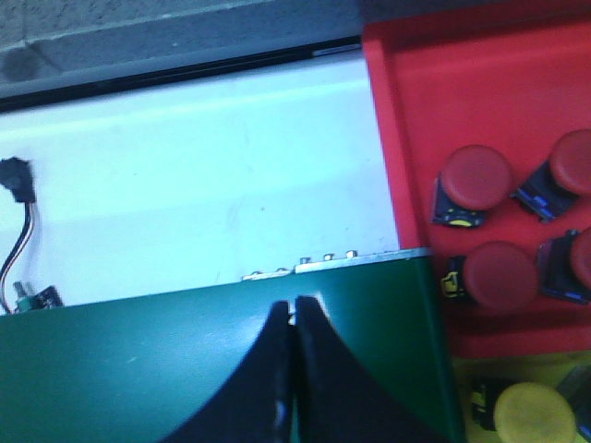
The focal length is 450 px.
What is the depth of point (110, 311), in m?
0.27
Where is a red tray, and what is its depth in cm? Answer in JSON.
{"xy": [495, 76], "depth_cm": 34.1}
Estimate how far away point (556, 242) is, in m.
0.28
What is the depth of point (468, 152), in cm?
25.9
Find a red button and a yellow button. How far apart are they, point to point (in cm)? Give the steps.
Red button: at (476, 180), depth ≈ 25.6 cm
Yellow button: at (532, 414), depth ≈ 22.8 cm
Difference across the image ≈ 11.9 cm
Depth difference = 25.6 − 22.8 = 2.8 cm
Distance = √(difference across the image² + depth difference²) = √(11.9² + 2.8²) = 12.2 cm
